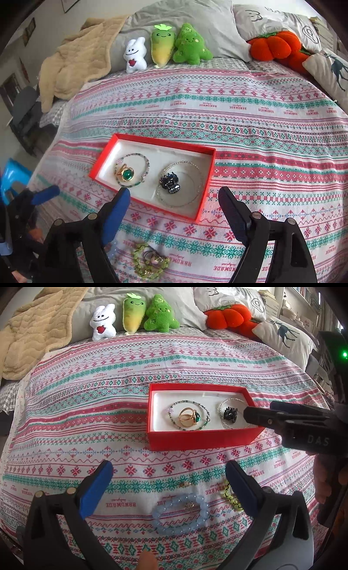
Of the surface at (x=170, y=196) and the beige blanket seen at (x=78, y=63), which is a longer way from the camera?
The beige blanket seen at (x=78, y=63)
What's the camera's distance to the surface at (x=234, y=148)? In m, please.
0.210 m
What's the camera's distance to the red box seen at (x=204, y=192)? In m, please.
0.136 m
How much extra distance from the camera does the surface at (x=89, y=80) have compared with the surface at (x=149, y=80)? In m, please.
0.130 m
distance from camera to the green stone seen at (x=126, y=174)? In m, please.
0.181 m
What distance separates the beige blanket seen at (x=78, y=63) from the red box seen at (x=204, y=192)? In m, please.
1.009 m
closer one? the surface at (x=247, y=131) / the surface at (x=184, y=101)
The surface at (x=247, y=131)
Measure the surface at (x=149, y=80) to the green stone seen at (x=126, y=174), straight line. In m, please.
0.324 m
